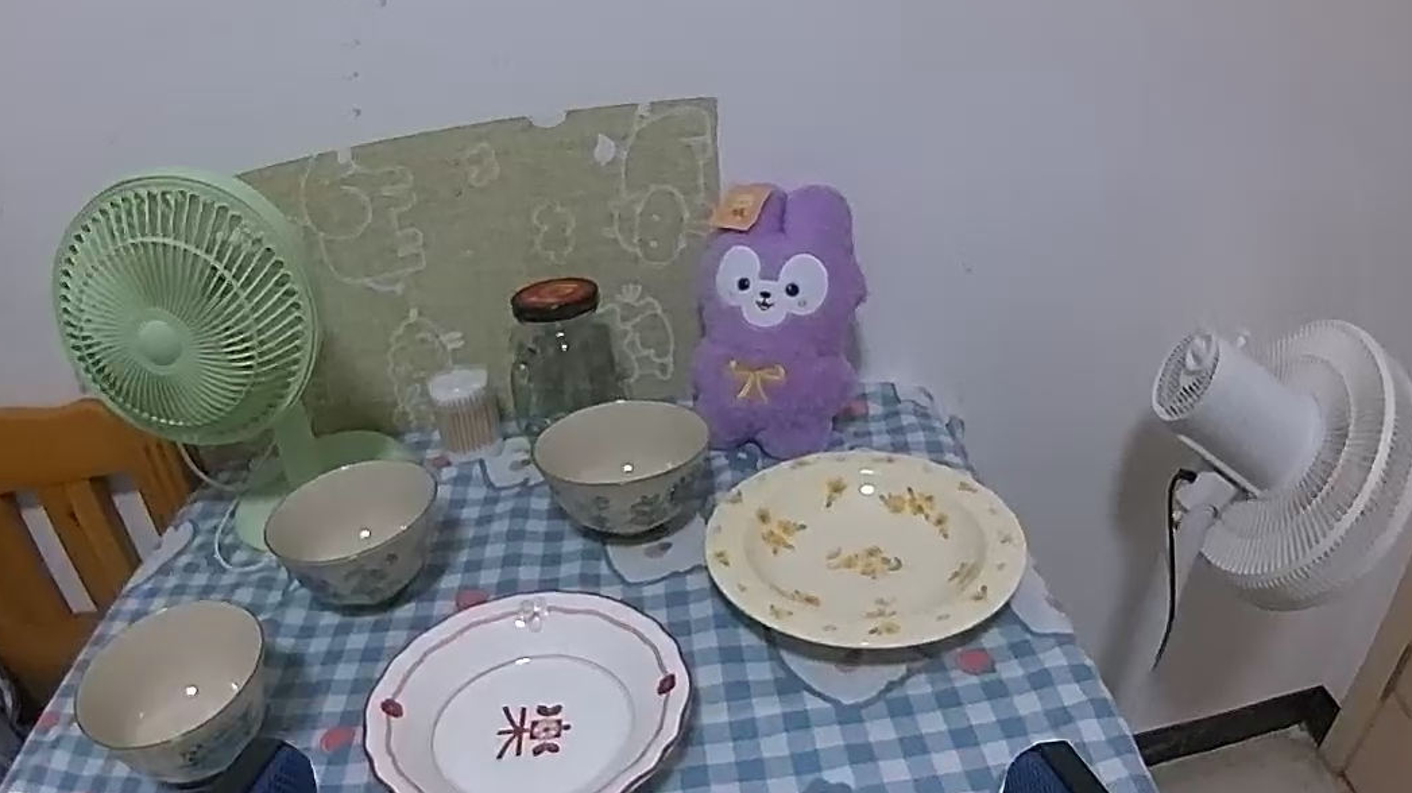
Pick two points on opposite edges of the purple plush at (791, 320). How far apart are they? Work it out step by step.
Physical span ≈ 11.9 cm
Edge pixels: (701, 312), (849, 326)
Apparent span = √((849 - 701)² + (326 - 312)²) = 149 px
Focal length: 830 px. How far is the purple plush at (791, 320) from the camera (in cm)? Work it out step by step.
Depth = focal length × physical span / apparent span = 830 × 11.9 / 149 = 66.3 cm
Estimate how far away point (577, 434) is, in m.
0.619
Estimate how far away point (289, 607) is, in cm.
56.7
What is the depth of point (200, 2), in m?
0.541
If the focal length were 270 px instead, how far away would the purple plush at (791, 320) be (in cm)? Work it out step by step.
Depth = focal length × physical span / apparent span = 270 × 11.9 / 149 = 21.6 cm
